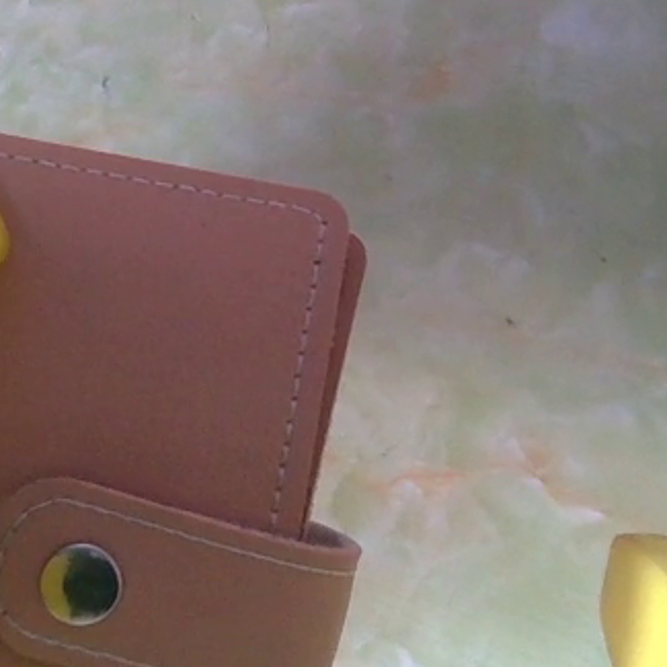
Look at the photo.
1. How far is the card holder at (140, 329) from my fingertips?
Approximately 1.4 in
